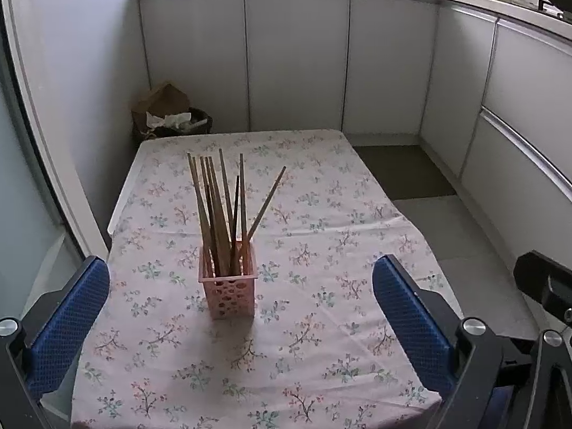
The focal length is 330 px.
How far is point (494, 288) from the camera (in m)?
0.73
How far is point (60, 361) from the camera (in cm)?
7.1
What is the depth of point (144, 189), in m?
0.73
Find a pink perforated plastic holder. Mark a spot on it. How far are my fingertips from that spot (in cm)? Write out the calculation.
Where the fingertips would meet: pixel (242, 254), depth ≈ 13.1 cm
Pink perforated plastic holder: pixel (229, 297), depth ≈ 42.9 cm
Forward = object depth - fingertip depth = 42.9 - 13.1 = 29.8 cm
Right of the fingertips ≈ -1.8 cm
Down from the fingertips ≈ 14.2 cm
Total distance = √(forward² + right² + down²) = √(29.8² + (-1.8)² + 14.2²) = 33.1 cm
